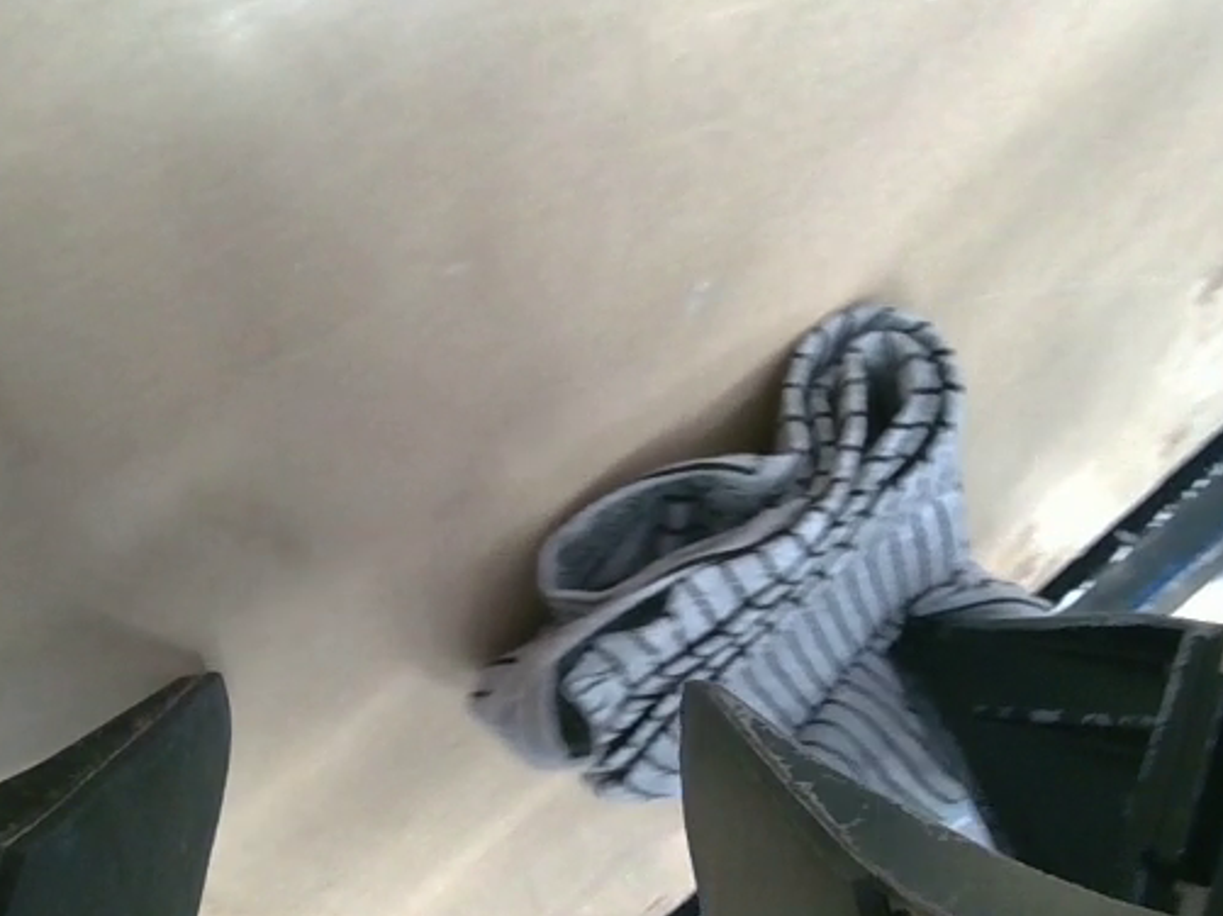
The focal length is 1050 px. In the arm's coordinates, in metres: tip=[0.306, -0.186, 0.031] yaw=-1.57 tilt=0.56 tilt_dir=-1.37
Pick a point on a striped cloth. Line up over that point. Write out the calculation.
Striped cloth: pixel (744, 576)
Where the gripper would land: (383, 603)
Error right in the image ≈ 0.064 m
Error up in the image ≈ -0.016 m, ignoring height (the point only appears above the landing spot because of the viewpoint)
Image right, in the arm's axes = (cos(yaw), sin(yaw)) = (cos(-1.57), sin(-1.57)) = (0.001, -1.000)
Image up, in the arm's axes = (-sin(yaw), cos(yaw)) = (1.000, 0.001)
Move = error right × image right + error up × image up = 0.064 × (0.001, -1.000) + (-0.016) × (1.000, 0.001) = (-0.016, -0.064) m
Goal = tip + move = (0.306, -0.186) + (-0.016, -0.064) = (0.290, -0.250) m
Distance to move = √((-0.016)² + (-0.064)²) = 0.066 m
Lined up to begin with (within 0.02 m)? 0.066 ≥ 0.02, so no
